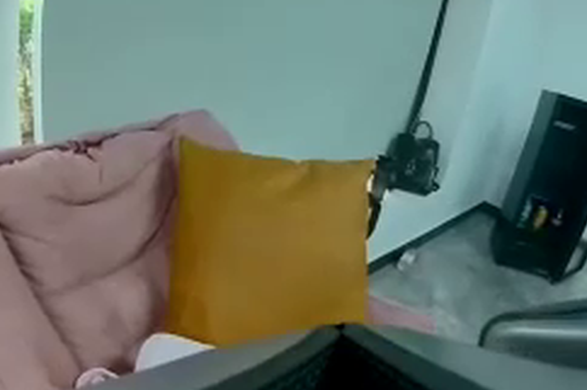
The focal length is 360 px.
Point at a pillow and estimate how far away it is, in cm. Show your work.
Position in the image: (268, 236)
Edge pixels: (172, 239), (365, 255)
Apparent size = √((365 − 172)² + (255 − 239)²) = 194 px
Real size ≈ 34.4 cm
Distance = focal length × real size / apparent size = 360 × 34.4 / 194 = 63.8 cm
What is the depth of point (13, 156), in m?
0.46
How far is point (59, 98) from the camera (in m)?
0.69
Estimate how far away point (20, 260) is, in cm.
43.1
